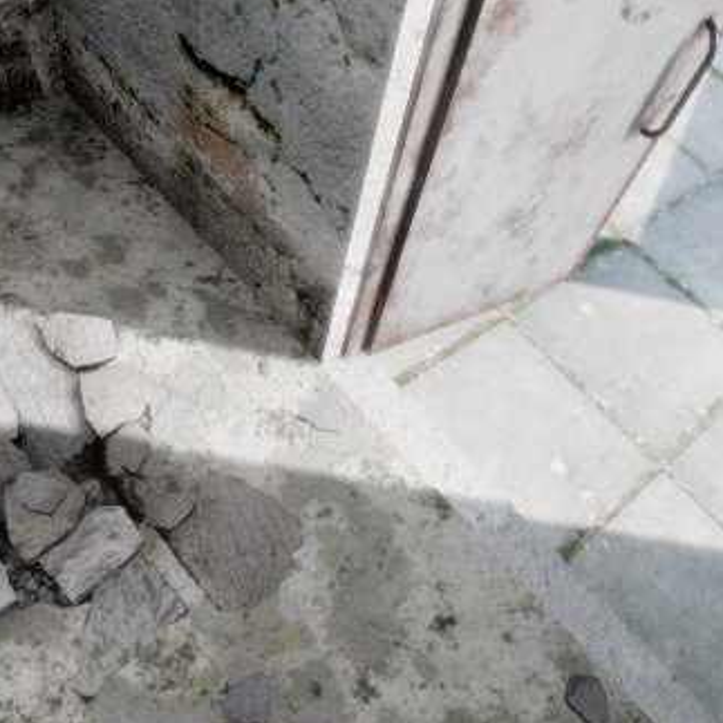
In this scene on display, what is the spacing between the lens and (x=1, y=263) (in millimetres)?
2928

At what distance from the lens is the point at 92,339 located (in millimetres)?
2705

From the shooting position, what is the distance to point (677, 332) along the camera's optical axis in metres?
3.60

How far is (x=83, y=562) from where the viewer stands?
220 centimetres

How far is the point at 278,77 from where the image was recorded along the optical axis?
230 cm

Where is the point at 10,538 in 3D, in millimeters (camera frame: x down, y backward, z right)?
(542, -2162, -1047)

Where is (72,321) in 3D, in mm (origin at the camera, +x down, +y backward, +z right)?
(-125, -2752, -1049)

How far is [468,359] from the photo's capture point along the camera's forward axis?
3.23 m

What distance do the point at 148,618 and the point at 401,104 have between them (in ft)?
5.57

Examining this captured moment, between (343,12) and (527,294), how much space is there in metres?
1.73

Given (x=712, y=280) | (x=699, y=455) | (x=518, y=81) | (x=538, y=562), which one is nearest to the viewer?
(x=518, y=81)

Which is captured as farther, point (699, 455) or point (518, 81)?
point (699, 455)

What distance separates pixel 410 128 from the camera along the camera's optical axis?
2.12 metres

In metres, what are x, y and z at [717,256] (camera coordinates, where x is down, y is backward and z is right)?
(-0.57, -4.02, 2.00)

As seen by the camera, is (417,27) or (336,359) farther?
(336,359)

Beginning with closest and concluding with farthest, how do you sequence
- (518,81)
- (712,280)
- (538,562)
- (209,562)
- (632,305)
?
(518,81) < (209,562) < (538,562) < (632,305) < (712,280)

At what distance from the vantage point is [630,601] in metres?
2.66

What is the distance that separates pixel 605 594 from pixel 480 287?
1357 mm

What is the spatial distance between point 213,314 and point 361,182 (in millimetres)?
1024

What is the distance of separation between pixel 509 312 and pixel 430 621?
1625 millimetres

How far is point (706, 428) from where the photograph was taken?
326cm

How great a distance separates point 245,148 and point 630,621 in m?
2.24

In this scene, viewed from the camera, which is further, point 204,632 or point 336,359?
point 336,359
